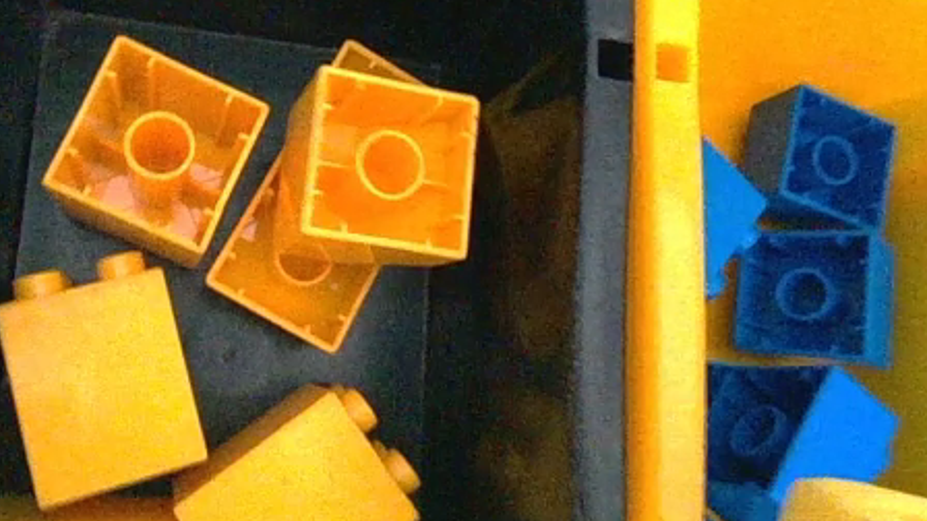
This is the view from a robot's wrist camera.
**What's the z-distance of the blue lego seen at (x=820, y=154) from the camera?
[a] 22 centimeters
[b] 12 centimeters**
a

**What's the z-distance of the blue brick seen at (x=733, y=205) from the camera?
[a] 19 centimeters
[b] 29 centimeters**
a

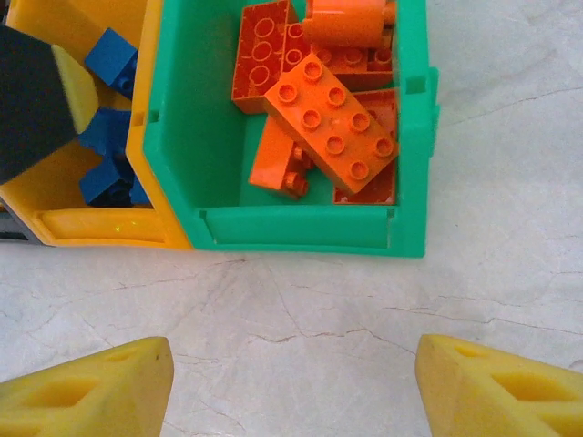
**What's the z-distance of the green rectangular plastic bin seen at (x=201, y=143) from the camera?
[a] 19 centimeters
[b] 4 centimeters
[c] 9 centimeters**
a

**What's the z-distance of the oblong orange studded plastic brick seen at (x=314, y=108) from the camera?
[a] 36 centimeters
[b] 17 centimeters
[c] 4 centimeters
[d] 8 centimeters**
b

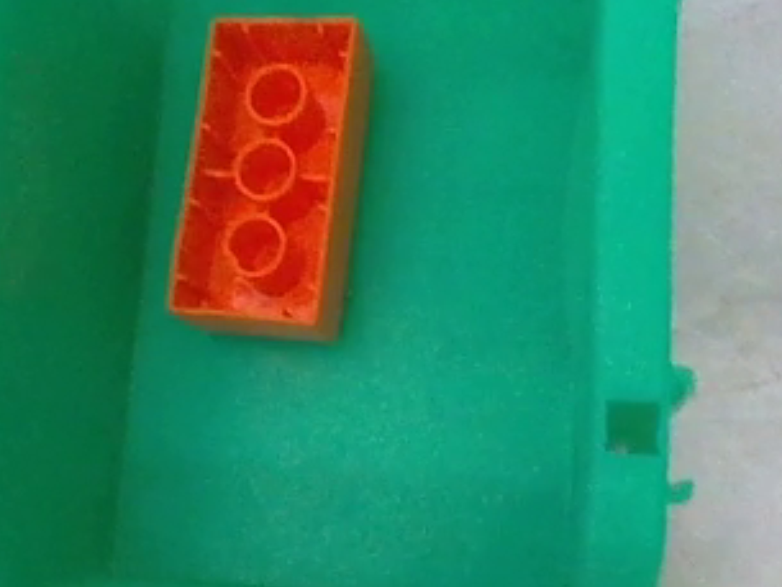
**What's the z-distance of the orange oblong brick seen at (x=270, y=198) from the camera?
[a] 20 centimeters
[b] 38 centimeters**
a

